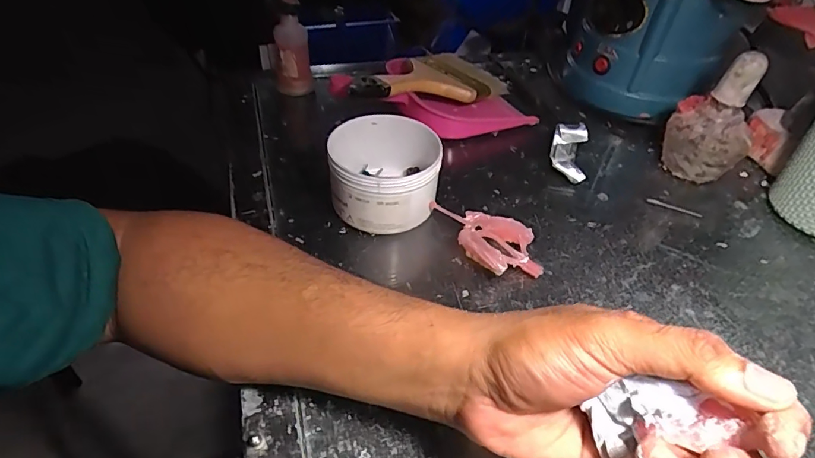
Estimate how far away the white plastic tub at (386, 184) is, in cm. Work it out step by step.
Edges: (384, 114), (384, 234)
Physical span ≈ 10.3 cm
Span in the image = 234 − 114 = 120 px
Focal length ≈ 470 px
Depth = focal length × physical span / span in the image = 470 × 10.3 / 120 = 40.3 cm
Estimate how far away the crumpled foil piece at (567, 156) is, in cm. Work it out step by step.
Edges: (578, 123), (574, 184)
Physical span ≈ 6.1 cm
Span in the image = √((578 − 574)² + (184 − 123)²) = 61 px
Depth = focal length × physical span / span in the image = 470 × 6.1 / 61 = 47.0 cm
